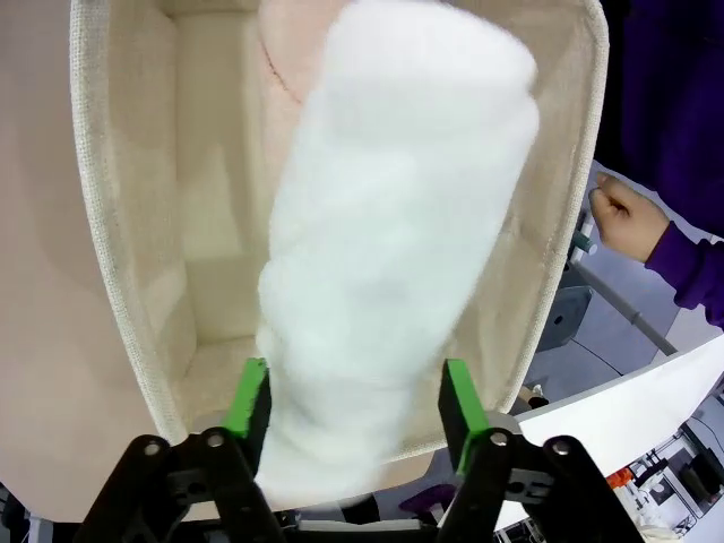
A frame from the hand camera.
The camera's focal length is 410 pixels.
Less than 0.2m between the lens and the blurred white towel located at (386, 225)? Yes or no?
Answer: yes
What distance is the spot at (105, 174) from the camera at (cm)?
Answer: The depth is 12.2cm.
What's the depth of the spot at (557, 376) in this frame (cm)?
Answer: Looks like 211.3cm.
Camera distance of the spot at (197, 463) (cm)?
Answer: The spot at (197, 463) sits about 9.0cm away.
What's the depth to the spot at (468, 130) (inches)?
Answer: About 4.1in.
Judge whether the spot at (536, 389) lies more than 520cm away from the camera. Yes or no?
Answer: no
